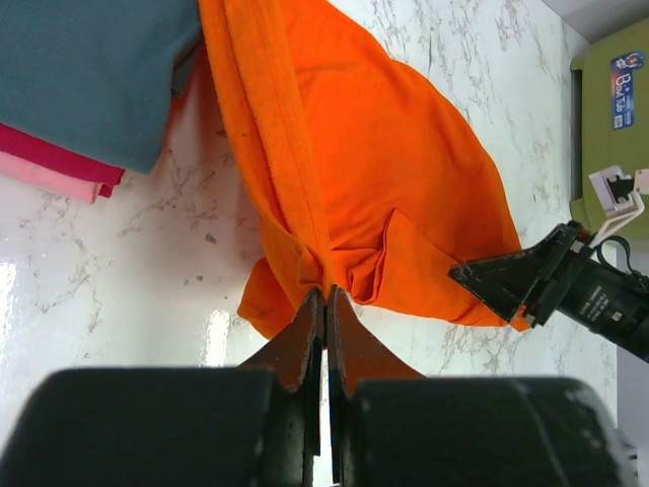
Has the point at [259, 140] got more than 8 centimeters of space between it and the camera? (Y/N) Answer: Y
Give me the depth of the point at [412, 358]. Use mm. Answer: 442 millimeters
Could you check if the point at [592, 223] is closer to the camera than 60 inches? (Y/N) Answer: Y
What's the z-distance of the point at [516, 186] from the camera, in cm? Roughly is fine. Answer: 58 centimeters
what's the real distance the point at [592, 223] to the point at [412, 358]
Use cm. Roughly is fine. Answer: 41 centimeters
